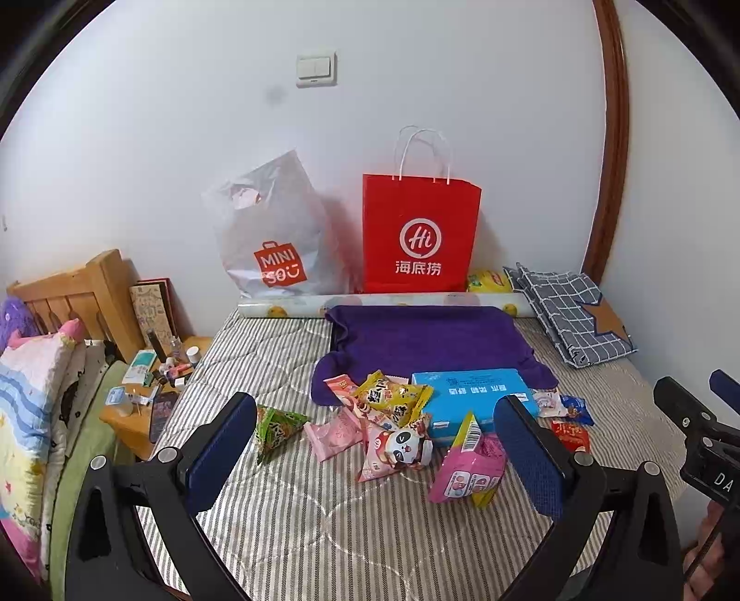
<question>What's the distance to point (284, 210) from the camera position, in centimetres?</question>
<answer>45.0 centimetres.</answer>
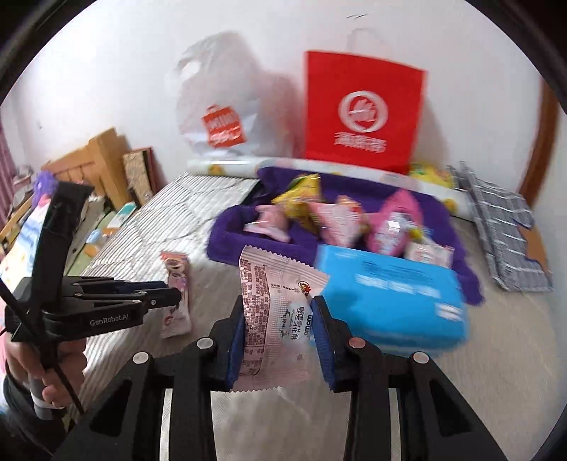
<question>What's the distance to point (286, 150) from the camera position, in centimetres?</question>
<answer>43.9 centimetres.</answer>
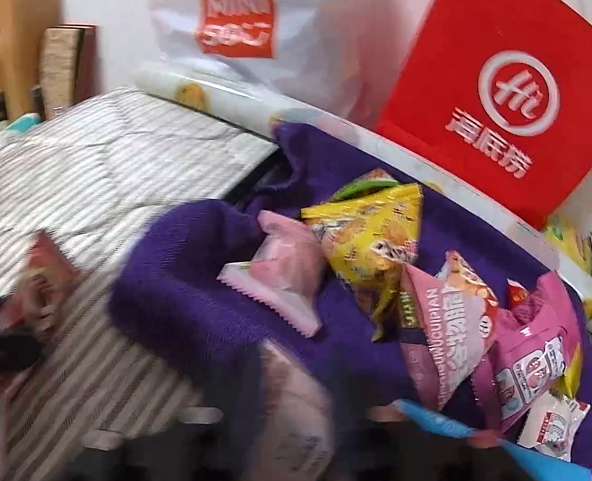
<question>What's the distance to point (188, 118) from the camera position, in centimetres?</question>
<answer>30.0 centimetres.</answer>
